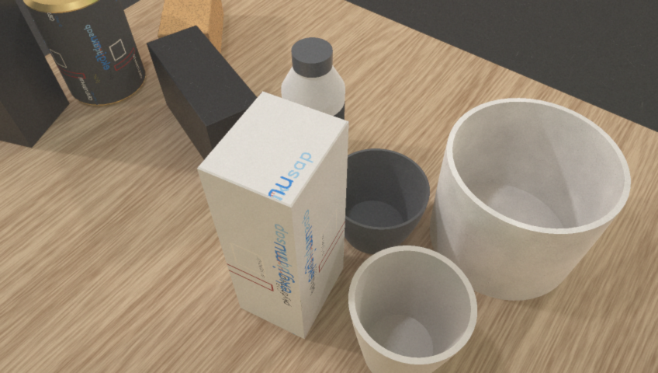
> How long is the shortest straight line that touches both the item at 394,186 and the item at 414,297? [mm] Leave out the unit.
30
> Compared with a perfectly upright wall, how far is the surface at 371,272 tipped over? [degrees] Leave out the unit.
8
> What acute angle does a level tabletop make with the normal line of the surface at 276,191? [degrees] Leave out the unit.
90
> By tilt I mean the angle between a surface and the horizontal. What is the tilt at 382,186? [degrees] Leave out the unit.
74
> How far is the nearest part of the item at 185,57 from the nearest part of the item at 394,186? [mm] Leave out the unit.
74
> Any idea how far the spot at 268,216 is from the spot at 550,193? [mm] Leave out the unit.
266
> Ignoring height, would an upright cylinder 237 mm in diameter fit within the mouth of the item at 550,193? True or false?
False
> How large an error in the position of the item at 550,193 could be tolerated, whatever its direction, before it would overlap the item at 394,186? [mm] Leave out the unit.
6
